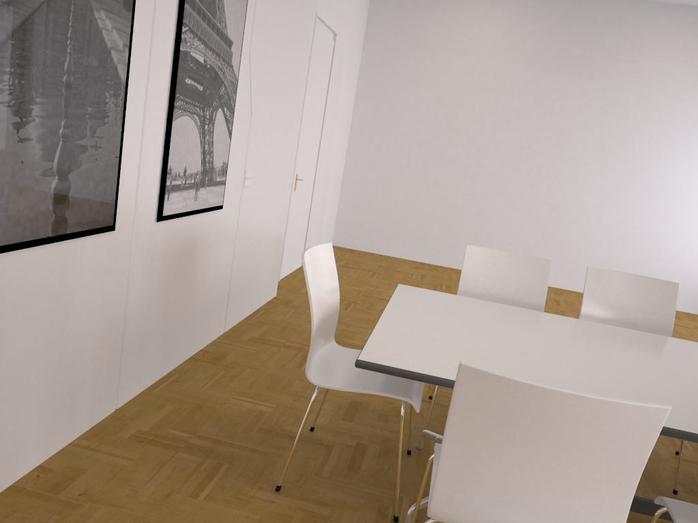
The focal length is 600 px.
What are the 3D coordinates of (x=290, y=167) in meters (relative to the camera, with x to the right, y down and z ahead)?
(-0.48, -0.65, 4.88)

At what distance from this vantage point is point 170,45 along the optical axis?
8.83 feet

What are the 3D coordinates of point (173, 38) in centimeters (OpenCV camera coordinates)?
(-79, -94, 270)

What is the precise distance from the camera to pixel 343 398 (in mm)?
3350

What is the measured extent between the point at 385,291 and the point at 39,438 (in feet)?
13.1

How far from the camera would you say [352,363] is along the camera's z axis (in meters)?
2.59

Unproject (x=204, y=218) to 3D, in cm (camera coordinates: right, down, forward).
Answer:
(-81, -17, 341)

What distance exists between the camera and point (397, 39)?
754cm

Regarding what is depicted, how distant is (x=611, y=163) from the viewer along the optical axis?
23.9 feet

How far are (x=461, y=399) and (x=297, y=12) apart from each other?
11.8 feet

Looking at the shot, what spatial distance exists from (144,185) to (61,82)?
29.2 inches

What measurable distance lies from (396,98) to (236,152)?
4.36 meters

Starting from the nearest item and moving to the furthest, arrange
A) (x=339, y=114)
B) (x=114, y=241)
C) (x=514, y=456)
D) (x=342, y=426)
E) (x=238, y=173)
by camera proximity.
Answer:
(x=514, y=456), (x=114, y=241), (x=342, y=426), (x=238, y=173), (x=339, y=114)

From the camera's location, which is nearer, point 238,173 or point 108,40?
point 108,40

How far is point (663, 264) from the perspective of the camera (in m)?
7.33

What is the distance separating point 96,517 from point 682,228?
718cm

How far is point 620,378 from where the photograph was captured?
2.13 meters

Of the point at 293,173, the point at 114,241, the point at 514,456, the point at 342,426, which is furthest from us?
the point at 293,173

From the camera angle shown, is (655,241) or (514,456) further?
(655,241)

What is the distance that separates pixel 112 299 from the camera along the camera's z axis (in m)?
2.61

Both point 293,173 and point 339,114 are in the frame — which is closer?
point 293,173

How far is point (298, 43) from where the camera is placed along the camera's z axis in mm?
4486

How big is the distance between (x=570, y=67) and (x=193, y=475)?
21.6 ft
